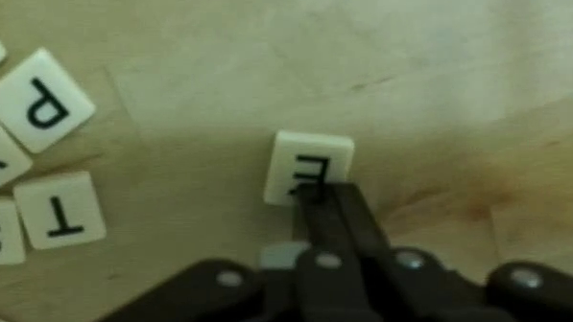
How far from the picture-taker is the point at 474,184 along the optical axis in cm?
18.2

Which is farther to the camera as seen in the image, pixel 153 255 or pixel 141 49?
pixel 153 255

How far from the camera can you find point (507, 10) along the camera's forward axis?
0.524 ft

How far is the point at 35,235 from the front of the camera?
0.166m

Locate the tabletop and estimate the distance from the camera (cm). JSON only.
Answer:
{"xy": [191, 4], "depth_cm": 14.8}

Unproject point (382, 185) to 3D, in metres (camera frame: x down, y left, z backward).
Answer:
(0.006, -0.023, -0.178)

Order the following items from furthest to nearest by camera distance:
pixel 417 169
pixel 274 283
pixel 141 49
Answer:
pixel 417 169 > pixel 141 49 > pixel 274 283

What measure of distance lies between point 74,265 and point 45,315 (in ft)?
0.063

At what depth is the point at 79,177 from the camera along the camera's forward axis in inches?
6.35

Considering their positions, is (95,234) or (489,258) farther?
(489,258)

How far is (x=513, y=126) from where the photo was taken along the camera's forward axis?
6.89 inches

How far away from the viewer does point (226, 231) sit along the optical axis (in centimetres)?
17.9

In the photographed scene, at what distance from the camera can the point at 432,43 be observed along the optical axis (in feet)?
0.529

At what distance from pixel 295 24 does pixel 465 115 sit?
0.156ft

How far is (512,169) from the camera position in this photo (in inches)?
7.13

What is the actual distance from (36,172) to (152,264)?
0.127 ft

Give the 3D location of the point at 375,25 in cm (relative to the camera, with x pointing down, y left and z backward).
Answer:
(-3.0, -1.9, -15.7)

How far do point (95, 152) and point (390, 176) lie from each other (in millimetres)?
72
